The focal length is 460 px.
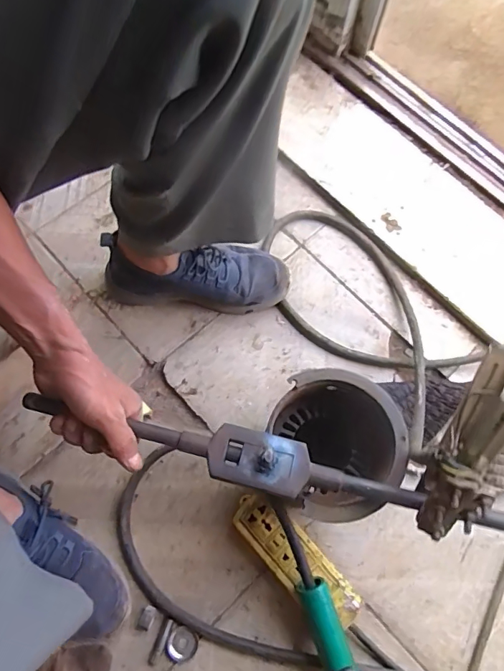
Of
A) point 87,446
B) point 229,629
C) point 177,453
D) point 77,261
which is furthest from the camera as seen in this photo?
point 77,261

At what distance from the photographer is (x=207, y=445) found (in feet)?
1.409

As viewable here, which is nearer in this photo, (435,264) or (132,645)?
(132,645)

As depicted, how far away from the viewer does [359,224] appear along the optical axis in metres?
0.736

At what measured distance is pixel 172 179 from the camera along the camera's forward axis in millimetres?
393

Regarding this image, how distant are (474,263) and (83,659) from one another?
75.2 cm

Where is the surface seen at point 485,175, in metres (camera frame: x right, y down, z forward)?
(0.376, -0.258, 0.757)

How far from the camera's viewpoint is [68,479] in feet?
1.984

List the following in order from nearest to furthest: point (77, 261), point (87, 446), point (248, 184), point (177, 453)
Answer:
point (87, 446)
point (248, 184)
point (177, 453)
point (77, 261)

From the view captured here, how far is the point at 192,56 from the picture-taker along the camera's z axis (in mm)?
275

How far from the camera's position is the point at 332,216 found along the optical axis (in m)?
0.743

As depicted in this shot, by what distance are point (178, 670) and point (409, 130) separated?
0.852 metres

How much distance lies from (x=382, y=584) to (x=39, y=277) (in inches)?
20.72

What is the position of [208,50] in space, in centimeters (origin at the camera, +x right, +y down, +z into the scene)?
(-2.5, -16.7, 27.5)

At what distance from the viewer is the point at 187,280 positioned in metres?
0.615

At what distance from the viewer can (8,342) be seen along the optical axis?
0.657 metres

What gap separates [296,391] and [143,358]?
0.280 m

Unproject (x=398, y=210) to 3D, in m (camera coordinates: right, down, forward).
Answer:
(0.233, -0.198, 0.739)

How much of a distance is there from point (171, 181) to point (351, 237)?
40.5 centimetres

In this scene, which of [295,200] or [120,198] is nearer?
[120,198]

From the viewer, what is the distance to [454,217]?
0.740 m

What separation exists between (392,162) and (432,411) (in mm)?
410

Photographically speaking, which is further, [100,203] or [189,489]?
[100,203]
